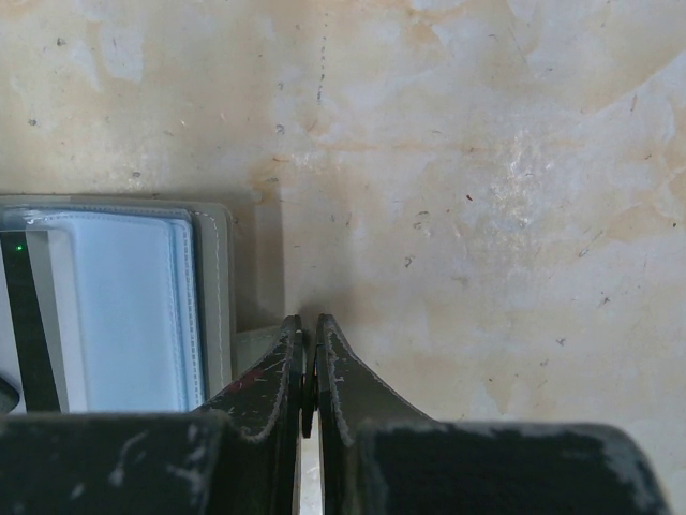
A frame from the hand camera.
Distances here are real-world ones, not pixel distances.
Measured point to point, the spot at x=251, y=236 and the spot at x=685, y=131 are thirteen centimetres apart.
The depth of the spot at x=652, y=364 is fifteen centimetres.
Relative to the camera, the spot at x=251, y=236 sits at a depth of fourteen centimetres.
Measured point to point, the spot at x=652, y=364 and the spot at x=296, y=120 are thirteen centimetres apart.
